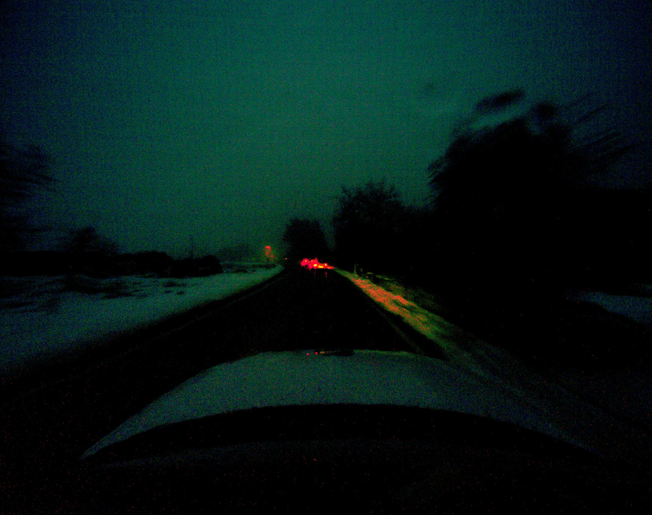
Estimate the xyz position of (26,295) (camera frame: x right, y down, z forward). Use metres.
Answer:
(-11.71, 1.49, 9.38)

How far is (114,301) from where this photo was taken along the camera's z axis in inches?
335

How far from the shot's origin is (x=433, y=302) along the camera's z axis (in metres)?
6.01

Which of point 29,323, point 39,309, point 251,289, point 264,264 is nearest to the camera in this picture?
point 29,323

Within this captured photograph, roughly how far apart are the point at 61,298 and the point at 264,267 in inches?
864

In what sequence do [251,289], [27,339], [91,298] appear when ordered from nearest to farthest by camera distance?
[27,339], [91,298], [251,289]

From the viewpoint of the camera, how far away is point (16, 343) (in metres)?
4.50

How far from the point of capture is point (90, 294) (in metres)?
9.45

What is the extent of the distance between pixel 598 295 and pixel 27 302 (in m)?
18.1

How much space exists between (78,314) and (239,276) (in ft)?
39.2

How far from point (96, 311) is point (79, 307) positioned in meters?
1.15

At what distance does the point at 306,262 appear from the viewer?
1691 inches

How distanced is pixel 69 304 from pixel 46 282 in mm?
9230

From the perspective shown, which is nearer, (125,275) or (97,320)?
(97,320)

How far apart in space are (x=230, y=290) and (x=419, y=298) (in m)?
8.33

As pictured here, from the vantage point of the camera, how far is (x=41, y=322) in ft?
18.8

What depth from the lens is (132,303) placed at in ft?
26.5

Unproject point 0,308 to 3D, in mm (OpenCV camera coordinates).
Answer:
(-9598, 1504, 7094)

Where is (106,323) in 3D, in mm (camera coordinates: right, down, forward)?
(-5087, 1503, 5548)

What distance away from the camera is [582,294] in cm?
786

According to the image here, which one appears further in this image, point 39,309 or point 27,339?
point 39,309

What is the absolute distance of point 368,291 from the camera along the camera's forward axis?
10383 millimetres

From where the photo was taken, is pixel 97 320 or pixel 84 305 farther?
pixel 84 305
